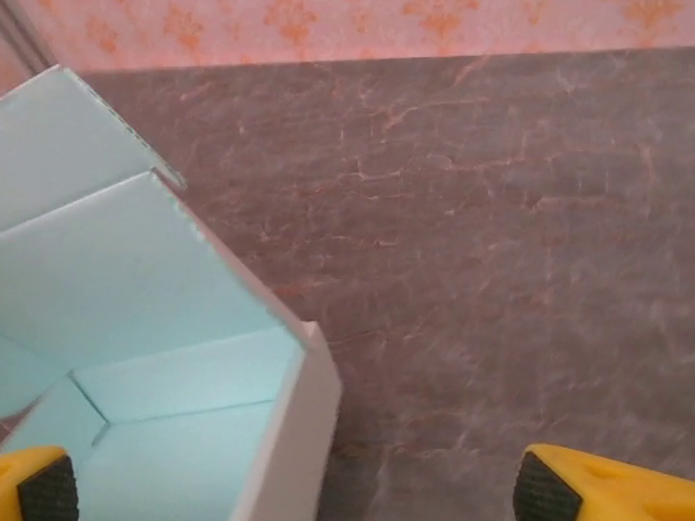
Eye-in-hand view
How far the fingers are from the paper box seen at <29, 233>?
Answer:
14.2 centimeters
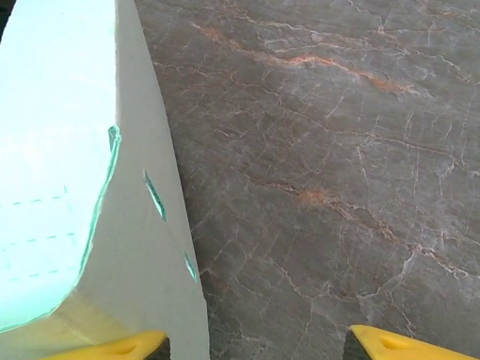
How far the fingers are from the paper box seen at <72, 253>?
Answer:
4.9 centimeters
